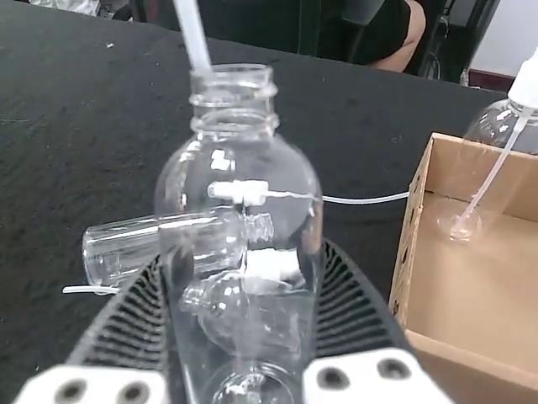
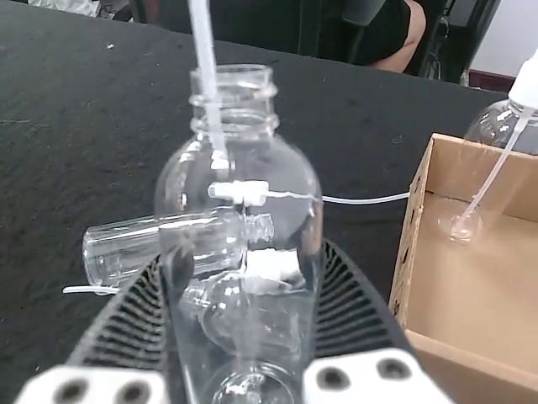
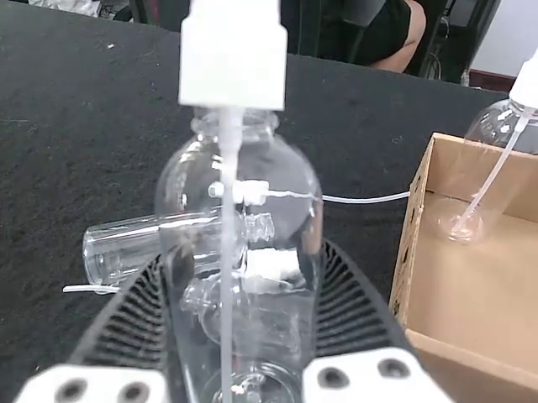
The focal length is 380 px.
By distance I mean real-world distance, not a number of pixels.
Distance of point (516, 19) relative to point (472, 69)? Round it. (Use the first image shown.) Around 28 centimetres.
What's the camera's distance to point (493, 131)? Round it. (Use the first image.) Around 26 centimetres.
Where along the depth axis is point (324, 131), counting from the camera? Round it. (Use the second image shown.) Around 37 centimetres.
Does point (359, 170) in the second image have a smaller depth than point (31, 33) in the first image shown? Yes.
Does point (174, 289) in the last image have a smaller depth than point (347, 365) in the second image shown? No.
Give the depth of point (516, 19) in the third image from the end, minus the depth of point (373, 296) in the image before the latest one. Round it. 150 centimetres.
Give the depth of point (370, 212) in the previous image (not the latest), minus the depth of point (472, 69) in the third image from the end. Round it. -152 centimetres.
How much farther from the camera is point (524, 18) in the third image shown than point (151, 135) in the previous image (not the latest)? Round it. 121 centimetres.
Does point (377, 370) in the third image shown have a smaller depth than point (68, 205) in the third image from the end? Yes.
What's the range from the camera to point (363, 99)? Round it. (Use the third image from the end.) Around 40 centimetres.
